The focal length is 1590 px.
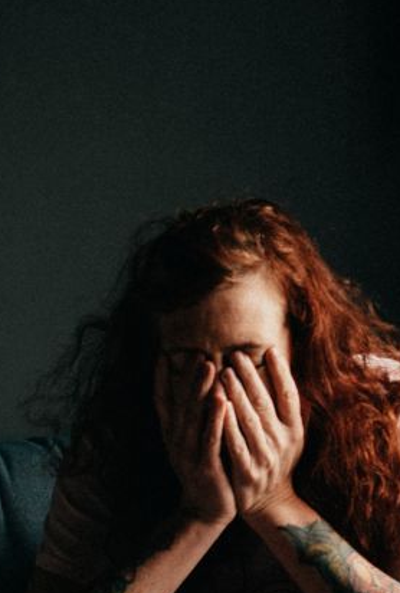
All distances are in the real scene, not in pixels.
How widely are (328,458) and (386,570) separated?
14 cm

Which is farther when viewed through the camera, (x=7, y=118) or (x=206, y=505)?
(x=7, y=118)

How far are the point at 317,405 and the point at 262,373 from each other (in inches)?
3.6

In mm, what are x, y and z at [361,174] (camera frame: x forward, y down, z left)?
(2630, -202, -269)

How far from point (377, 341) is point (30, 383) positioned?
2.19ft

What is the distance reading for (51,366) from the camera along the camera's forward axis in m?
2.41

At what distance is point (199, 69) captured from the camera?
2.47 metres

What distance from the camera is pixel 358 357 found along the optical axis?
1.87m

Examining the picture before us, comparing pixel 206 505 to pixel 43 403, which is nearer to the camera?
pixel 206 505

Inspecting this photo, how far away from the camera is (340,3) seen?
2.58 m

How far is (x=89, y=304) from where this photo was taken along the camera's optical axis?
7.98 ft

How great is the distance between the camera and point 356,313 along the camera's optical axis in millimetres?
1893

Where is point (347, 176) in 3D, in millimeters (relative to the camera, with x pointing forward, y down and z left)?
(2617, -198, -244)

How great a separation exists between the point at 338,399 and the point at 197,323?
0.19 metres

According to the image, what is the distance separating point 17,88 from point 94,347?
40 cm

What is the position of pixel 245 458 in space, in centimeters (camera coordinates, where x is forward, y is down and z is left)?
(170, 17, -5)

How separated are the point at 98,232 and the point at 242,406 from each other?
30.8 inches

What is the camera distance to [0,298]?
93.2 inches

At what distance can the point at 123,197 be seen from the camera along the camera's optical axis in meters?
2.44

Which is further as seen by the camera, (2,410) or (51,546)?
(2,410)

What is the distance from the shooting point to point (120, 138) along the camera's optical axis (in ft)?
7.94
